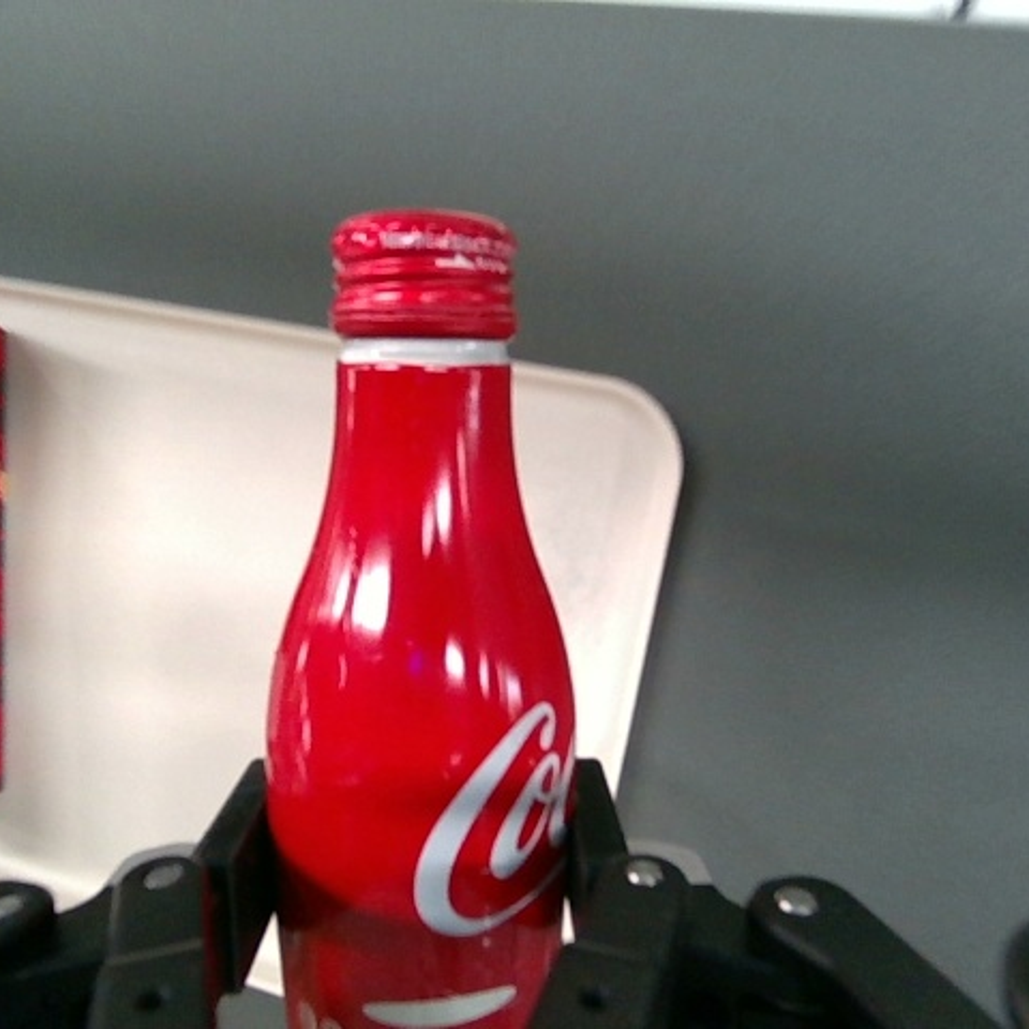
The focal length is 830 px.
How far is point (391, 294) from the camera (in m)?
0.110
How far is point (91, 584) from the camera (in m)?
0.362
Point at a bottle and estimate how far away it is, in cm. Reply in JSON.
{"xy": [421, 723], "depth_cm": 11.2}
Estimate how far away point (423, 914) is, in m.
0.118
